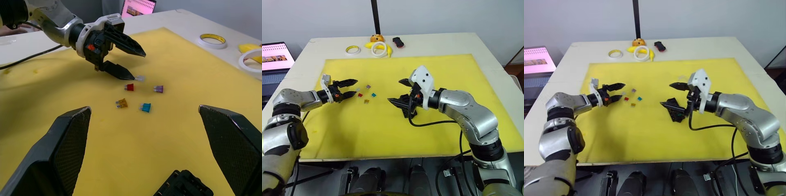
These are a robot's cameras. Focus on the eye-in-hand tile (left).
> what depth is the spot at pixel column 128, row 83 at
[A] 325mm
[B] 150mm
[A] 325mm
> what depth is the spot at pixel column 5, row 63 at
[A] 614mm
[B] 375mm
[B] 375mm
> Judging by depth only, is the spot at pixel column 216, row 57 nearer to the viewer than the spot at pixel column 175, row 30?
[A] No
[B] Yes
[B] Yes
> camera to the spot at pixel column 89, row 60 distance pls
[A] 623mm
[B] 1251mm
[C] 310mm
[C] 310mm
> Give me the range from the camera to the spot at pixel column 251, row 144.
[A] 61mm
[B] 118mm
[A] 61mm
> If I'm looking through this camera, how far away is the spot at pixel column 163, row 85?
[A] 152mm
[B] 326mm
[B] 326mm
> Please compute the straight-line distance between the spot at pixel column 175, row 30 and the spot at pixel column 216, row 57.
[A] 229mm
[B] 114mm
[A] 229mm
